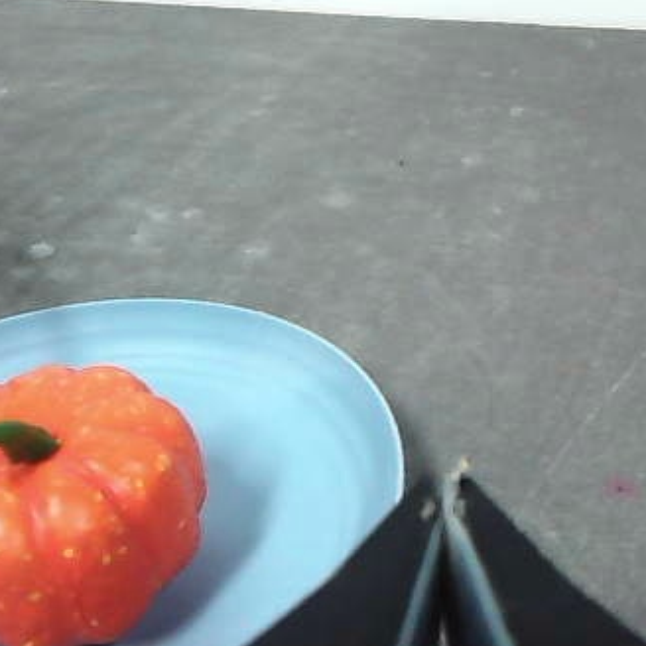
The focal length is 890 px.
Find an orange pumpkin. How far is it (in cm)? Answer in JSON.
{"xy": [38, 505], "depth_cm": 21.7}
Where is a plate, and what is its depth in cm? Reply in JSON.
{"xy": [296, 428], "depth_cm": 31.3}
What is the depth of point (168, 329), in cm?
34.1
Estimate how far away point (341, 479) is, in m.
0.292
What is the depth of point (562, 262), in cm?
41.4
